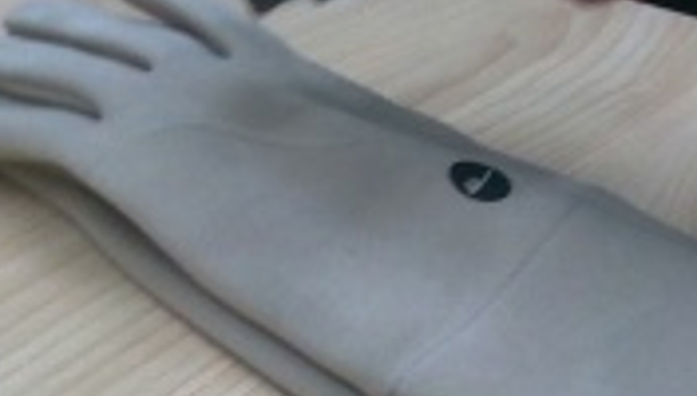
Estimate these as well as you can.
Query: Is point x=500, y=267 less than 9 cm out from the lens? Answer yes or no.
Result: no
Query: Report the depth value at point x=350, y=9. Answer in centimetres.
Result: about 39.7 cm
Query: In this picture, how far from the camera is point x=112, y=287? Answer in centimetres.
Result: about 21.1 cm
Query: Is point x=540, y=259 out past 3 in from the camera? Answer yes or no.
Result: yes
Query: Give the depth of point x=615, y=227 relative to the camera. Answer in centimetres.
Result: about 19.3 cm
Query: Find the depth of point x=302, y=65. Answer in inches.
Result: about 9.6 in
